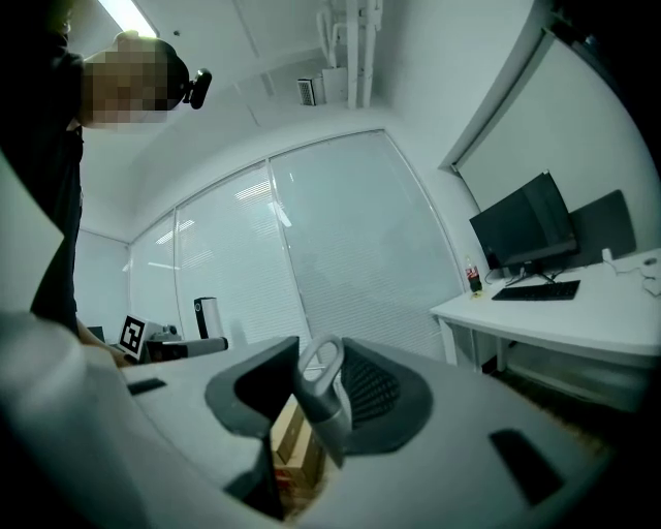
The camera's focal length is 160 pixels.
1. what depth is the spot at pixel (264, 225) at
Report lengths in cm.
112
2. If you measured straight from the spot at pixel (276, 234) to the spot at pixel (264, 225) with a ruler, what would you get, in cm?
12
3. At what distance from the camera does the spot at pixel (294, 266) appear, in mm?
1063
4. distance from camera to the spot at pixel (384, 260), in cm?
101
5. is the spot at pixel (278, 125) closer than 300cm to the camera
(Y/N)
Y
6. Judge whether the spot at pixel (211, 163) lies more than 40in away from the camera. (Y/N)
Y
